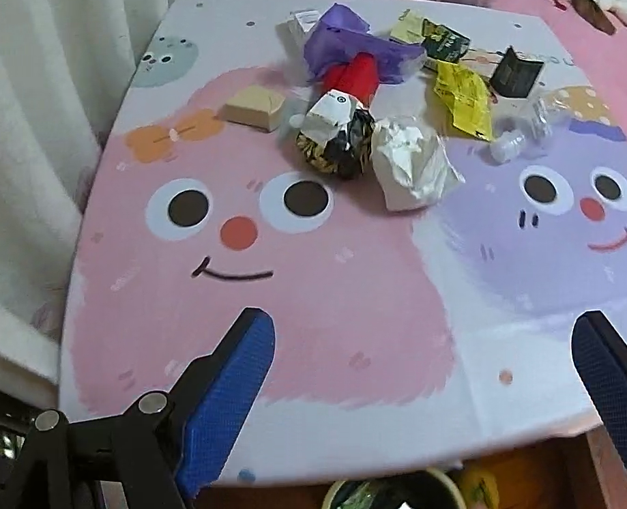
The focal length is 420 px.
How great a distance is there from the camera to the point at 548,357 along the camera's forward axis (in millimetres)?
372

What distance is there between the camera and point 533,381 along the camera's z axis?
361 mm

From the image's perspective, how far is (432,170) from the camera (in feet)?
1.43

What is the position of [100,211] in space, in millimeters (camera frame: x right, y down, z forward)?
(-265, -42, 466)

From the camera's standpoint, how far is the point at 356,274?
0.43 metres

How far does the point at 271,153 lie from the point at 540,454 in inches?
39.79

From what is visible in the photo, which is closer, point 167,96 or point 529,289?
point 529,289

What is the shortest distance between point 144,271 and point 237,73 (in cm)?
33.9

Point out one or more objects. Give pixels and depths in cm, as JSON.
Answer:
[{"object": "cartoon-printed bench", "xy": [337, 326], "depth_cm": 40.0}, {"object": "purple plastic bag", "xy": [337, 39], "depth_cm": 50.9}]

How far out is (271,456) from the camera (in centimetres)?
33.9

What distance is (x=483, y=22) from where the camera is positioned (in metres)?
0.67

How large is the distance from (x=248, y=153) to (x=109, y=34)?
32.3 centimetres

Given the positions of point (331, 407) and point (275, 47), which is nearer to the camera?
point (331, 407)

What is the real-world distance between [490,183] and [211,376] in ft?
1.55

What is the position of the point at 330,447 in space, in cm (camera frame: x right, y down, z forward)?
(0.7, 17.0, 34.2)

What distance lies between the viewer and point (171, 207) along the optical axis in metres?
0.47

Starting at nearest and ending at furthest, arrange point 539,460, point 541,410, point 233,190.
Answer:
point 541,410
point 233,190
point 539,460

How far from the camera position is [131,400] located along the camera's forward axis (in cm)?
36.2
